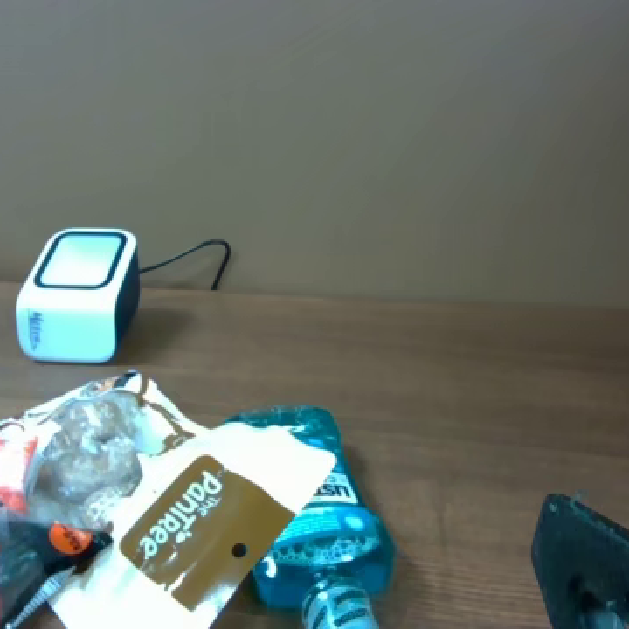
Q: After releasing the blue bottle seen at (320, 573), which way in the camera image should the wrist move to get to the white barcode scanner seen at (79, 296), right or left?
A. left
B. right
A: A
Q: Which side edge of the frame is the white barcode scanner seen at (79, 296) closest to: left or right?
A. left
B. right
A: A
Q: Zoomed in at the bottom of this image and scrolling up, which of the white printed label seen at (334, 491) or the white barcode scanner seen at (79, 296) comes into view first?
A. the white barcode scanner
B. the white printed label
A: B
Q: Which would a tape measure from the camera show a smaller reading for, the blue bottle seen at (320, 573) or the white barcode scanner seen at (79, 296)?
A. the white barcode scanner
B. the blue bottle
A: B
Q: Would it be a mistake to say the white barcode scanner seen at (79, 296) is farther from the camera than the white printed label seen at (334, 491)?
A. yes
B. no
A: B
